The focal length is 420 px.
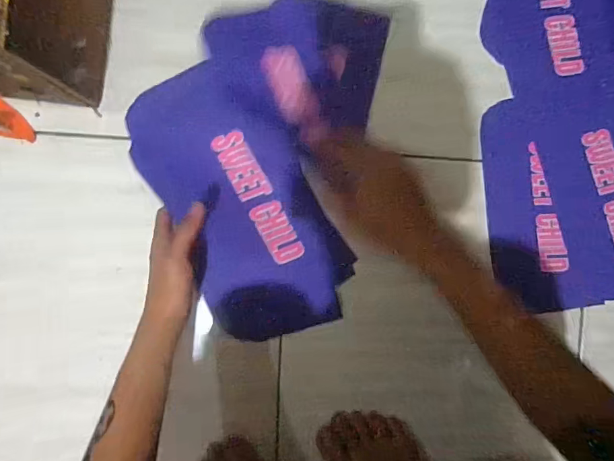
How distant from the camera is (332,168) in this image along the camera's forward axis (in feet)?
1.67

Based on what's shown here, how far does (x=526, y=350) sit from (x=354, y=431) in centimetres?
22.8

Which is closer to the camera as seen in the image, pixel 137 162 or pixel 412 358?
pixel 137 162

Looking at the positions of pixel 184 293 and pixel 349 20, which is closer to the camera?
pixel 184 293

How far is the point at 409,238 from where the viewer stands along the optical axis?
1.777 feet

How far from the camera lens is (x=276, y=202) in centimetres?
50.6

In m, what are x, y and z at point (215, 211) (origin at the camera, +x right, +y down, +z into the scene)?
(-0.109, -0.022, 0.493)

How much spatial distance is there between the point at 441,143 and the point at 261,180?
235mm

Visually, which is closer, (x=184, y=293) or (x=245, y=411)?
(x=184, y=293)

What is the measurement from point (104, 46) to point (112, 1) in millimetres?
53

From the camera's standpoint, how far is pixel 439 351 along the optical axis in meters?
0.52

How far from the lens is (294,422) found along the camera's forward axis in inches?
20.71

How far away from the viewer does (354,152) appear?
51.8cm

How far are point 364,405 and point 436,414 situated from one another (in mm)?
88

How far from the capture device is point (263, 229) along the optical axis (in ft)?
1.64

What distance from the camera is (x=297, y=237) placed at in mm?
506

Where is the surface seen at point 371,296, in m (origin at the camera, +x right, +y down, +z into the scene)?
(0.086, 0.088, 0.555)

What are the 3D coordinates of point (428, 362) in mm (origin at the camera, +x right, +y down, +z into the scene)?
(152, 165, 524)

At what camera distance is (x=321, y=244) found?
0.52 meters

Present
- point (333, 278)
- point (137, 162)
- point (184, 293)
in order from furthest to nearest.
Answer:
point (333, 278) > point (137, 162) > point (184, 293)

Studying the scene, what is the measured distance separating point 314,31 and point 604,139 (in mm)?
401

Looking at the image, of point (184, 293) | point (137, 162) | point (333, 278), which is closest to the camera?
point (184, 293)

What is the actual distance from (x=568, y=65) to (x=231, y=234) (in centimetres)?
48.0
